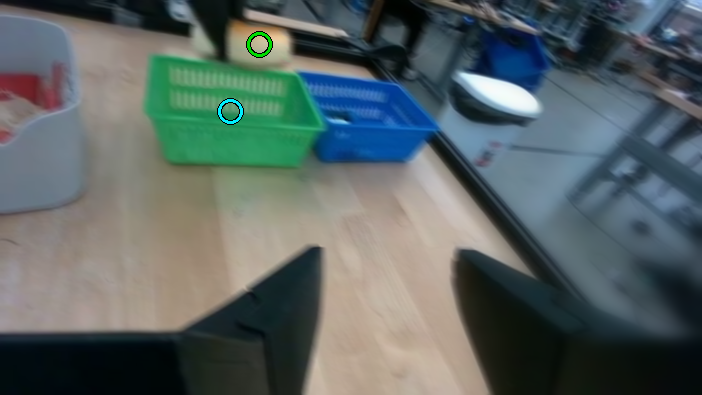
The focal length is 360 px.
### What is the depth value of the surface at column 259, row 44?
~29.8 cm

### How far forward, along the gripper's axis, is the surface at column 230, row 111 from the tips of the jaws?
~31.0 cm

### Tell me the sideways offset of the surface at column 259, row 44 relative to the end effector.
left: 9.0 cm

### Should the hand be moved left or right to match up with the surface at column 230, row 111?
left

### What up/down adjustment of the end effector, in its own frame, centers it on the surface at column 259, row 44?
up: 7.4 cm

